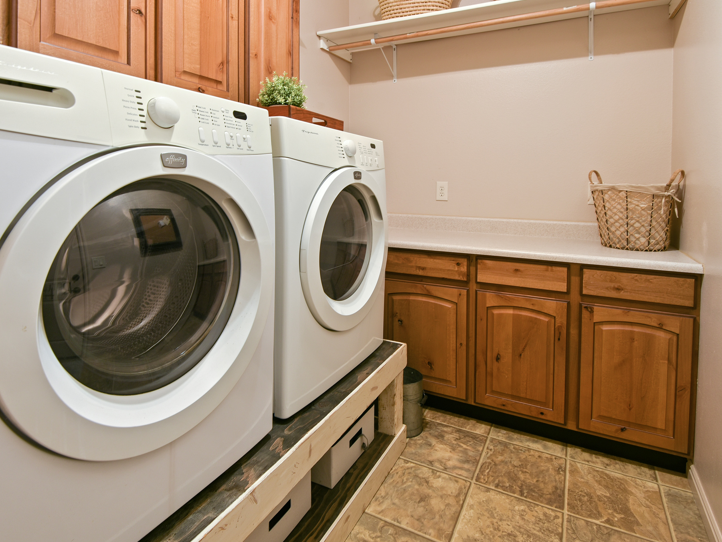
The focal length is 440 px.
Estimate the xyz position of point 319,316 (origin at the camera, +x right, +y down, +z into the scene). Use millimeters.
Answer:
(-117, 131, 1261)

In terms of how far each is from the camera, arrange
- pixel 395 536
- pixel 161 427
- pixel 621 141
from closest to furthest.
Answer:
pixel 161 427 < pixel 395 536 < pixel 621 141

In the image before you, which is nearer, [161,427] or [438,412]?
[161,427]

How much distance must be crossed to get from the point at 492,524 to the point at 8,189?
1534mm

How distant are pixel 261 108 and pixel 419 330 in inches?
52.2

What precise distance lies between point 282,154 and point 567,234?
5.43 ft

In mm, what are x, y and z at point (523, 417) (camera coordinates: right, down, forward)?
(720, 643, 1895)

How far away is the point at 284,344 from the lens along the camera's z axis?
3.81ft

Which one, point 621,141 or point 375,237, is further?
point 621,141

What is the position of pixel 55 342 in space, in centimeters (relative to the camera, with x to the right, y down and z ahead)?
(-47, 11, 69)

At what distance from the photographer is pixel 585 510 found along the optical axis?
145cm

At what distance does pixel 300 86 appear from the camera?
5.41 feet

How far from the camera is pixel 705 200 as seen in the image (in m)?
1.46

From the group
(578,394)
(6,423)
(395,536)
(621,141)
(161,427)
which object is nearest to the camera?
(6,423)

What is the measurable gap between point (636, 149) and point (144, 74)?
2083mm

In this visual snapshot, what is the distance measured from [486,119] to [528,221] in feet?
1.99

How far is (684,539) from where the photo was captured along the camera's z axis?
4.29 feet

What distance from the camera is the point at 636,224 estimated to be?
175 cm

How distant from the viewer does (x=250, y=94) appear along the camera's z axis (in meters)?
1.66

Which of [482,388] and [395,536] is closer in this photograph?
[395,536]

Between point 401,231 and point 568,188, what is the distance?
3.04 ft

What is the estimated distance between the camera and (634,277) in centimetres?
159

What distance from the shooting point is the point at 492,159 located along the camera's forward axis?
7.77 ft
